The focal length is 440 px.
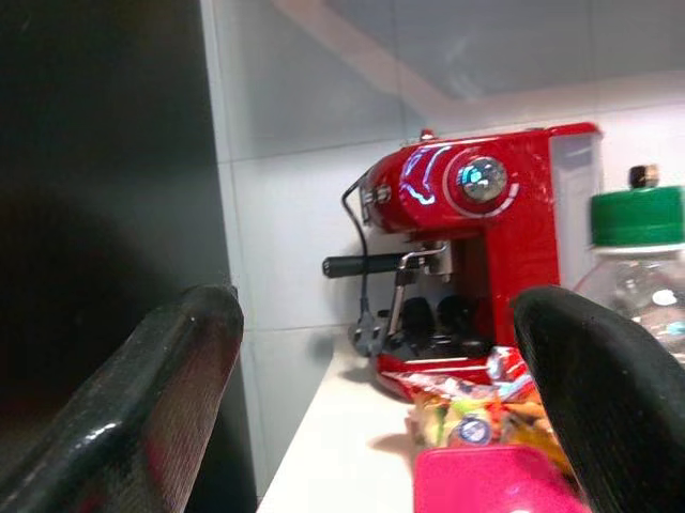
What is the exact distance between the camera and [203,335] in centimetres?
7.7

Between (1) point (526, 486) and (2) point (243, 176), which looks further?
(2) point (243, 176)

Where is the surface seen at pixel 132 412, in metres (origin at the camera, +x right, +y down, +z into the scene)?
(-0.028, 0.020, 0.058)

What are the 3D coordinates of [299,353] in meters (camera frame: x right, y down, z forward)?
(-0.077, 0.156, 0.725)

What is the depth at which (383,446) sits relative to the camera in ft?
1.203

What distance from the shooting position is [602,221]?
158 millimetres

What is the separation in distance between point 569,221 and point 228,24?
1.937 feet

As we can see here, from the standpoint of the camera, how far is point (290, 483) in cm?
32.3

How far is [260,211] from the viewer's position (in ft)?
2.348

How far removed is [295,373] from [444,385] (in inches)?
18.26

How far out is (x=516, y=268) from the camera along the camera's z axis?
1.522 feet

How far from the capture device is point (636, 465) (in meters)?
0.062

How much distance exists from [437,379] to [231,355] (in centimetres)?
24.1

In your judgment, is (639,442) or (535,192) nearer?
(639,442)

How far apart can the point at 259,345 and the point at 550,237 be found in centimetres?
48.1

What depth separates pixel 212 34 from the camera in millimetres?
698

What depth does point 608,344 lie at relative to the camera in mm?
69

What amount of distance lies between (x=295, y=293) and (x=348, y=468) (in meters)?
0.408

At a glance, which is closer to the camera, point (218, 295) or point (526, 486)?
point (218, 295)

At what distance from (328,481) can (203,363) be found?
0.930 feet

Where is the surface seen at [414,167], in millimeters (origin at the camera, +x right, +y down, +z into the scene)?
(73, -98, 468)

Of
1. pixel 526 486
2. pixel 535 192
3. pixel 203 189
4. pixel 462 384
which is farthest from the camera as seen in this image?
pixel 203 189

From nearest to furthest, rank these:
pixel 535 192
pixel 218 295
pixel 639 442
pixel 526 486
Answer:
pixel 639 442 → pixel 218 295 → pixel 526 486 → pixel 535 192
